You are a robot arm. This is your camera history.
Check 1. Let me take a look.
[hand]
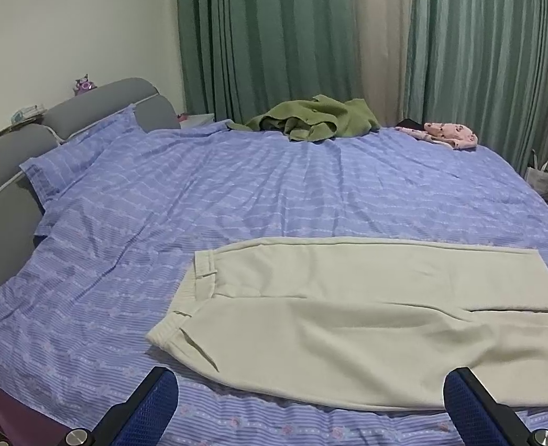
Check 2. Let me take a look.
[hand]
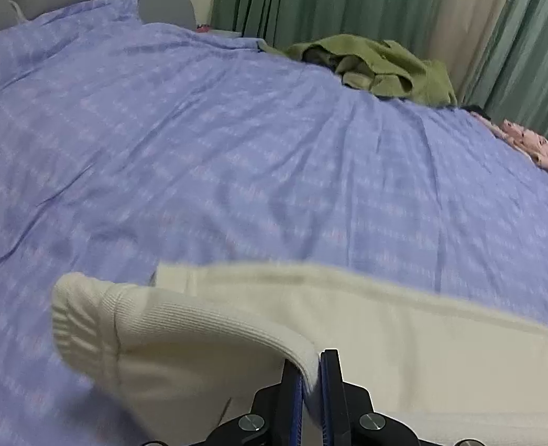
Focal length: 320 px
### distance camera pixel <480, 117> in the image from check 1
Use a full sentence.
The camera sees pixel <480, 117> in the image from check 1 at a depth of 216.2 centimetres.

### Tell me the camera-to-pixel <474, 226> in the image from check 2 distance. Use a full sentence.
The distance between the lens and pixel <474, 226> in the image from check 2 is 49.1 centimetres.

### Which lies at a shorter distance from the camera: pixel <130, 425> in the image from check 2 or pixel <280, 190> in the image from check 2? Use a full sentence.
Pixel <130, 425> in the image from check 2 and pixel <280, 190> in the image from check 2 differ in depth, and the closer of them is pixel <130, 425> in the image from check 2.

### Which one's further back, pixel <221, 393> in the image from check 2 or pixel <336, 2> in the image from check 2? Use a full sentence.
When pixel <221, 393> in the image from check 2 and pixel <336, 2> in the image from check 2 are compared by camera distance, the farther is pixel <336, 2> in the image from check 2.

